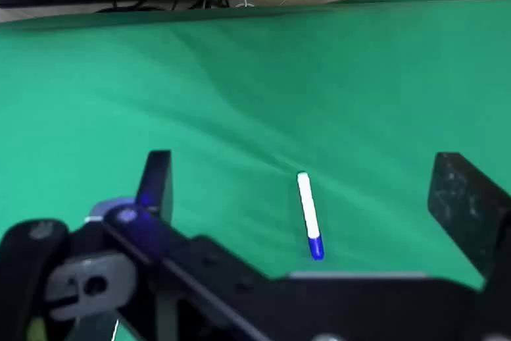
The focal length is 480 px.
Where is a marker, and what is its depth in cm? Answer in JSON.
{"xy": [312, 229], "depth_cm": 69.0}
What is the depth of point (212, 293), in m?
0.083
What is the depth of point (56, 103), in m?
0.584
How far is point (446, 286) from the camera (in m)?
0.094
